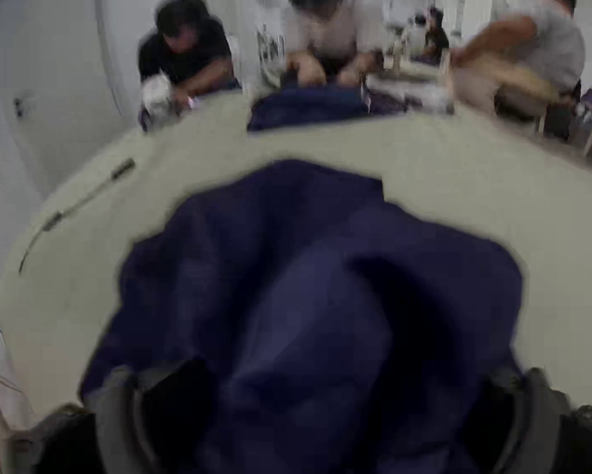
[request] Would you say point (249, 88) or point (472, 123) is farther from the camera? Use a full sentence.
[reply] Measured from the camera, the farther of point (249, 88) and point (472, 123) is point (249, 88).
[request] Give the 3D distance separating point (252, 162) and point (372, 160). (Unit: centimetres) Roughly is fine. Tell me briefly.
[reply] From point (252, 162) to point (372, 160) it is 19 centimeters.
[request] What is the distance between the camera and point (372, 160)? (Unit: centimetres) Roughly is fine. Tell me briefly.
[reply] The camera's distance to point (372, 160) comes out to 34 centimeters.
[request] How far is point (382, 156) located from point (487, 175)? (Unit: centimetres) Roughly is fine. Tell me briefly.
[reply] Point (382, 156) and point (487, 175) are 19 centimeters apart.
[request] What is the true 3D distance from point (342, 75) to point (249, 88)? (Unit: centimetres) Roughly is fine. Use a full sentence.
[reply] The actual distance between point (342, 75) and point (249, 88) is close to 30 centimeters.
